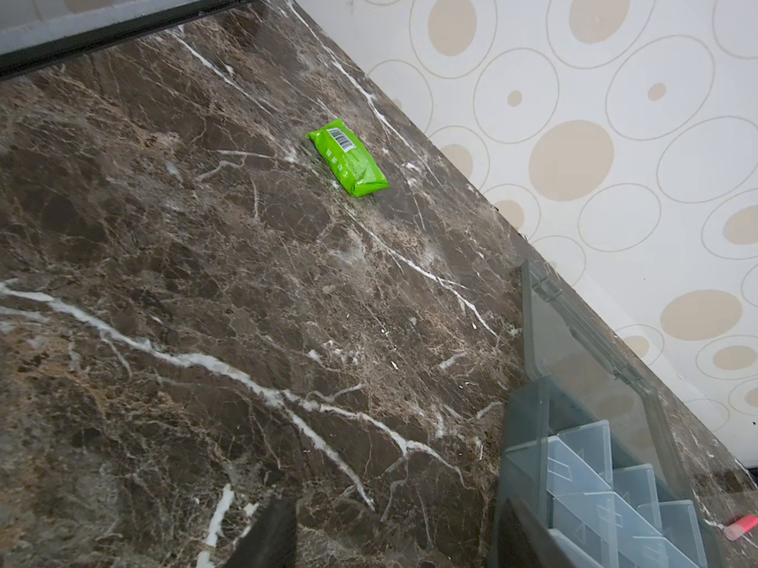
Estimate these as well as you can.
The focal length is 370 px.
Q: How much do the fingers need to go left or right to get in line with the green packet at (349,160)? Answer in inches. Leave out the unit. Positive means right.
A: -1.5
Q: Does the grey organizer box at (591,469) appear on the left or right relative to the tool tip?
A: right
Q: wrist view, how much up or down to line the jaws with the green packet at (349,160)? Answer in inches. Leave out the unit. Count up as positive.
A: 2.0
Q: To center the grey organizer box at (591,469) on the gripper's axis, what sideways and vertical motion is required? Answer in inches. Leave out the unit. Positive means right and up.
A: (6.3, -6.0)
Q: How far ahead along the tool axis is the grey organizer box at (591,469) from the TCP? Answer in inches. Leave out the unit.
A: 5.8
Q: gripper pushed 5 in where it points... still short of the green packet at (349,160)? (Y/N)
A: Y
